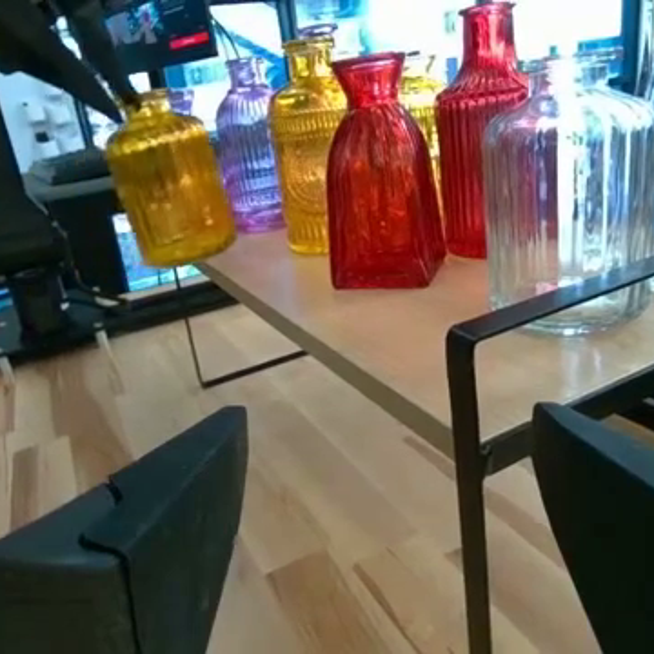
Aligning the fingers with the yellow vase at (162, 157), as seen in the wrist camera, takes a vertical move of 3.1 centimeters up.
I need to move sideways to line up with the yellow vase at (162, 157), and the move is 10.8 centimeters left.
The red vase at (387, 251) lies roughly 19.4 centimeters from the fingertips.
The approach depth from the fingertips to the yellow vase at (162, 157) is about 24.3 centimeters.
